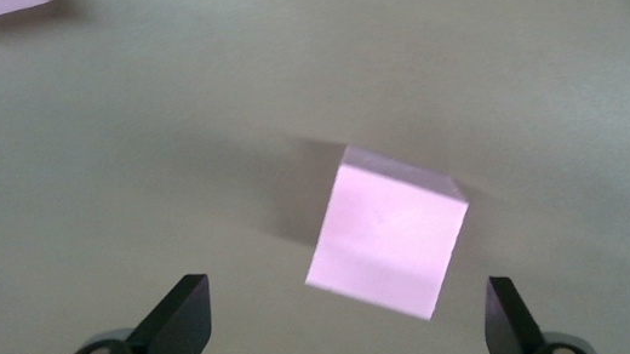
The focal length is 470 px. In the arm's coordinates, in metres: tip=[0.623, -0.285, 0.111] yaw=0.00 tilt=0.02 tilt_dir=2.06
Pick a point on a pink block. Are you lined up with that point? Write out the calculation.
Pink block: at (395, 213)
Where the gripper would land: (356, 249)
Error right in the image ≈ 0.018 m
Error up in the image ≈ 0.017 m
Image right, in the arm's axes = (cos(yaw), sin(yaw)) = (cos(0.00), sin(0.00)) = (1.000, 0.000)
Image up, in the arm's axes = (-sin(yaw), cos(yaw)) = (0.000, 1.000)
Move = error right × image right + error up × image up = 0.018 × (1.000, 0.000) + 0.017 × (0.000, 1.000) = (0.018, 0.017) m
Goal = tip + move = (0.623, -0.285) + (0.018, 0.017) = (0.641, -0.268) m
Distance to move = √(0.018² + 0.017²) = 0.025 m
Lined up (within 0.02 m)? 0.025 ≥ 0.02, so no
